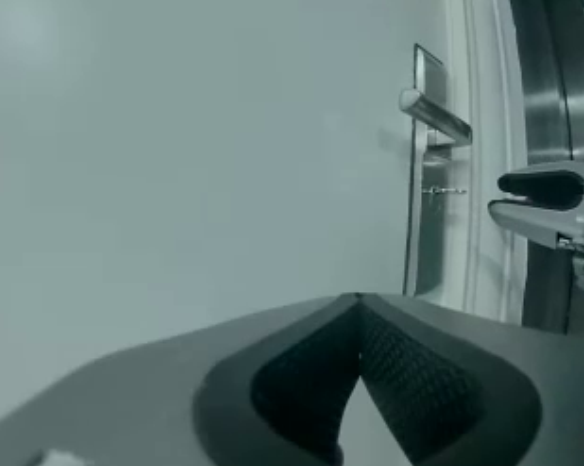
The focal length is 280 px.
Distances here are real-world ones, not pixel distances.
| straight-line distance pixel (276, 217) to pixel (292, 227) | 1.6 centimeters |
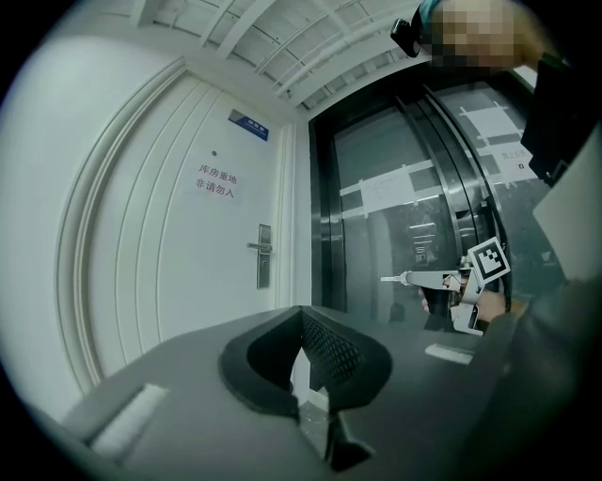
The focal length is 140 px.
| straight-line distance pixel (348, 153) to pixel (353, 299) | 110.0 centimeters |
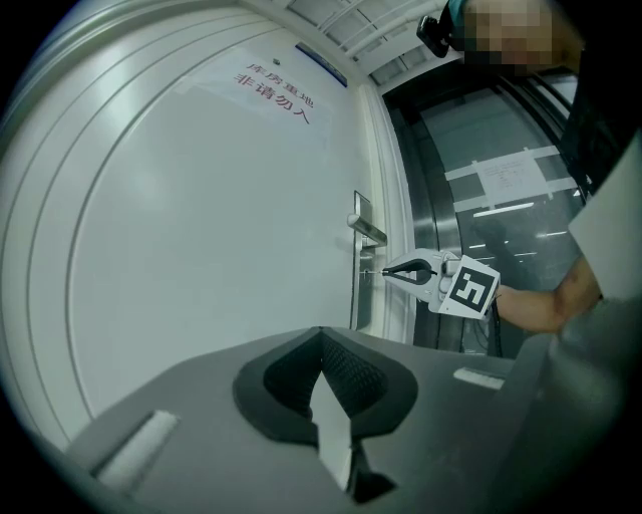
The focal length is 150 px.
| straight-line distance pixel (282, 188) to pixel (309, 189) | 5.5 centimeters |
